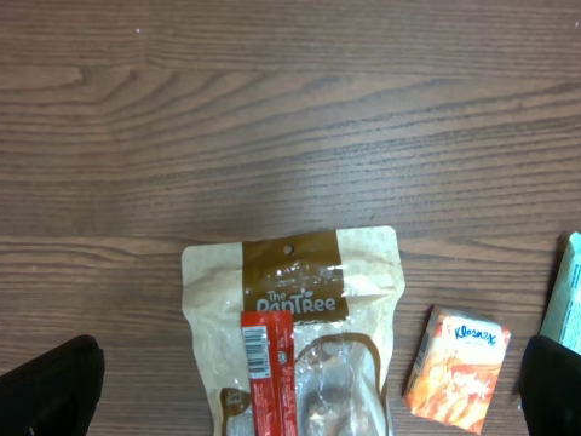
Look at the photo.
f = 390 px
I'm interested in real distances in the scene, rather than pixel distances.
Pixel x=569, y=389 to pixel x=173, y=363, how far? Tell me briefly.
The distance separating pixel x=569, y=389 and pixel x=173, y=363 is roughly 26.9cm.
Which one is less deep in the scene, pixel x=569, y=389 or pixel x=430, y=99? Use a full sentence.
Between pixel x=569, y=389 and pixel x=430, y=99, the lens is nearest to pixel x=569, y=389.
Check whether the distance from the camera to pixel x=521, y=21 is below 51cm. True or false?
True
